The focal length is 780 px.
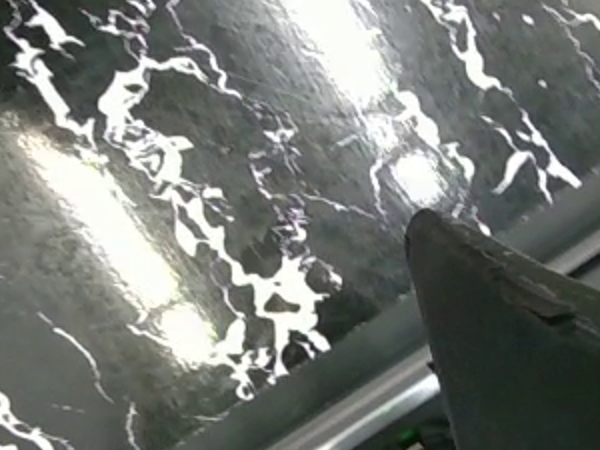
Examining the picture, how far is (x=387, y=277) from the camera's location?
369 millimetres

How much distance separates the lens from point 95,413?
35.2cm

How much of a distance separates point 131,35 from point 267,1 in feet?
0.189

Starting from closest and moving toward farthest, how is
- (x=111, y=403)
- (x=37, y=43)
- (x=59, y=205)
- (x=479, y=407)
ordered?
(x=479, y=407), (x=37, y=43), (x=59, y=205), (x=111, y=403)

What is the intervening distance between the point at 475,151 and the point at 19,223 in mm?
202

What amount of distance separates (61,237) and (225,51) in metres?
0.104

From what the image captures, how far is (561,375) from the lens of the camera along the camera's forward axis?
0.099 m

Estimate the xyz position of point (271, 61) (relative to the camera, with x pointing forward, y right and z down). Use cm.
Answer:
(32.2, -1.2, -6.8)

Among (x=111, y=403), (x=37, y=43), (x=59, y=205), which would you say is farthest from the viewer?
(x=111, y=403)

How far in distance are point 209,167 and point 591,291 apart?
0.233 m

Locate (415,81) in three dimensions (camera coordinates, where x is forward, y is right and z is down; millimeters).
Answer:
(342, 49, -63)

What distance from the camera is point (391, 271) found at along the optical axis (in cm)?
36.9

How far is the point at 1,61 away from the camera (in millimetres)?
292

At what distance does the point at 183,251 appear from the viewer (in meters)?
0.339

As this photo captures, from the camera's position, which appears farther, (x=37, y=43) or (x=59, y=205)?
(x=59, y=205)

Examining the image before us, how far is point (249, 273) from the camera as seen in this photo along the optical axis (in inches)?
13.78

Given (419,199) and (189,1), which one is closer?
(189,1)

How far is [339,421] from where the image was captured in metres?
0.396

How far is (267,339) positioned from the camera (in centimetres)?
36.3

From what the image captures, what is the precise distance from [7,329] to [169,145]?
0.347 feet

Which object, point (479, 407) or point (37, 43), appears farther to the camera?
point (37, 43)

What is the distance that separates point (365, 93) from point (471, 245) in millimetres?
216

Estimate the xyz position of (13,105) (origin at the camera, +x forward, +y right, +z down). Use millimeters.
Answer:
(299, -115, -48)
